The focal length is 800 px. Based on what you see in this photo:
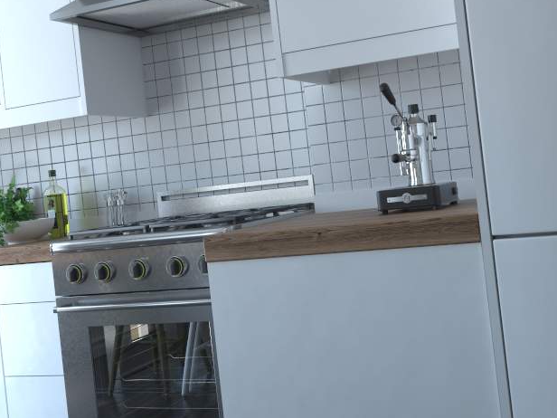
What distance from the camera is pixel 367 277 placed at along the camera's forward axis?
2066mm

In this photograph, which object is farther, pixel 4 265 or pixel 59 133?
pixel 59 133

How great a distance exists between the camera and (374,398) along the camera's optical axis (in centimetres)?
208

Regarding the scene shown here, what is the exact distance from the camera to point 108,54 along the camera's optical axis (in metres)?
3.12

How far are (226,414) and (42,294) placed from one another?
102 cm

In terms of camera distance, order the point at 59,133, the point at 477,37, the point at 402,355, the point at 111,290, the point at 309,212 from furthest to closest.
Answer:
the point at 59,133 → the point at 309,212 → the point at 111,290 → the point at 402,355 → the point at 477,37

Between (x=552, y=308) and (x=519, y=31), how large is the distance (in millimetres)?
660

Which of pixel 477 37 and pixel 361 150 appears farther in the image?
pixel 361 150

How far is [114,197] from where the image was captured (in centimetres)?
331

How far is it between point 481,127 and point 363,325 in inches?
23.6

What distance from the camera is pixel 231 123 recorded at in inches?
124

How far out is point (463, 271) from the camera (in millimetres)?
1953

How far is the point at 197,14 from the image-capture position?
123 inches

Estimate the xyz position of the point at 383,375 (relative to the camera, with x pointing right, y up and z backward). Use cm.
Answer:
(27, -43, -207)

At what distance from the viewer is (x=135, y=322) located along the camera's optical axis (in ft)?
8.59

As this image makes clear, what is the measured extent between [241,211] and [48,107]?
0.83 metres

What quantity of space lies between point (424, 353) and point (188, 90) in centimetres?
165

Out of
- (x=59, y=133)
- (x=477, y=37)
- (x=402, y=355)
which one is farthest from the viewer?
(x=59, y=133)

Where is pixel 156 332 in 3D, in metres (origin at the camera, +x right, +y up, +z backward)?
(-0.38, -0.39, -2.59)

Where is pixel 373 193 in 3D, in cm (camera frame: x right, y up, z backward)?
(33, 6, -276)

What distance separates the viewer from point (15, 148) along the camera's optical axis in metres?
3.64

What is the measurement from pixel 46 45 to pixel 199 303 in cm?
125

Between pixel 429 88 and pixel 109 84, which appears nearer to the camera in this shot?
pixel 429 88
